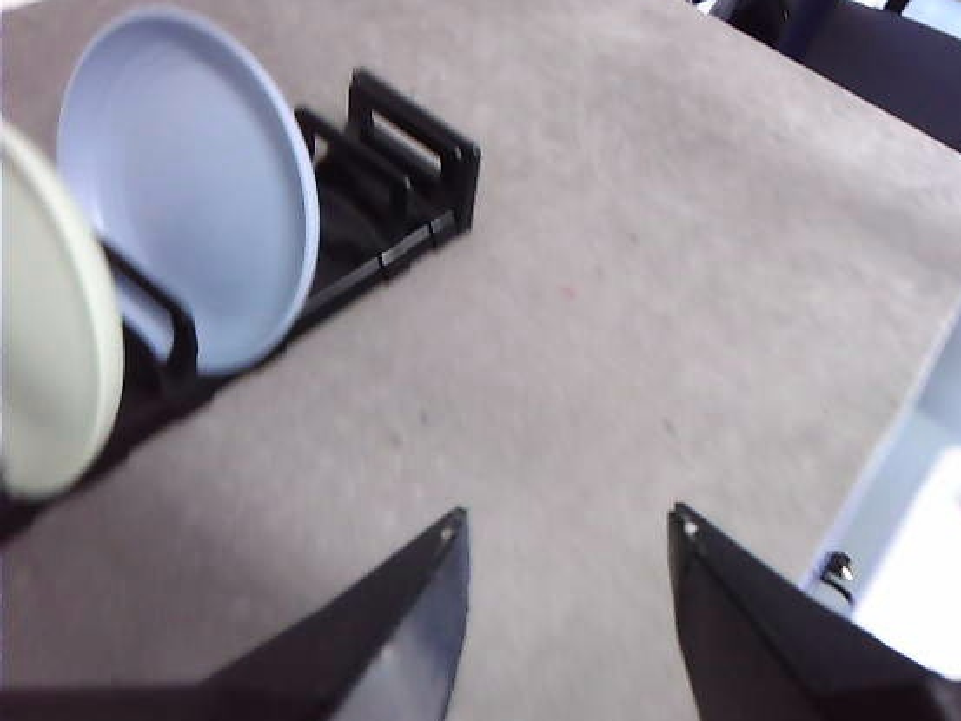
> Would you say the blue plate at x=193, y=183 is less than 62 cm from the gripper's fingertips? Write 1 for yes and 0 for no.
1
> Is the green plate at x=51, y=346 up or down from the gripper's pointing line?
down
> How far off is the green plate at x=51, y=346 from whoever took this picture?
39.1 cm
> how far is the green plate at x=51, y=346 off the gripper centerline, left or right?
25.6 cm to the left
